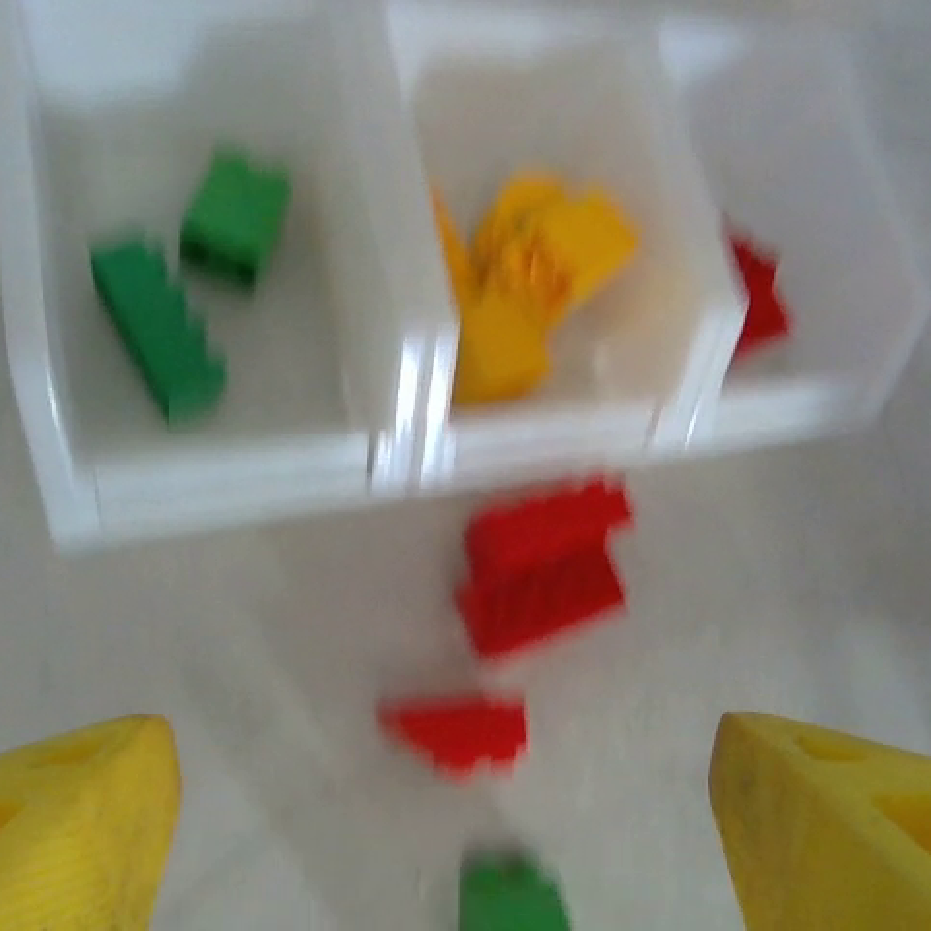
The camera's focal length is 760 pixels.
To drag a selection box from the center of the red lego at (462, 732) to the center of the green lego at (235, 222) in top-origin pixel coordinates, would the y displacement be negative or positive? Negative.
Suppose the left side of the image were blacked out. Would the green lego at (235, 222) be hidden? Yes.
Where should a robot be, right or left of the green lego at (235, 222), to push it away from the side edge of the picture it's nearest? Left.
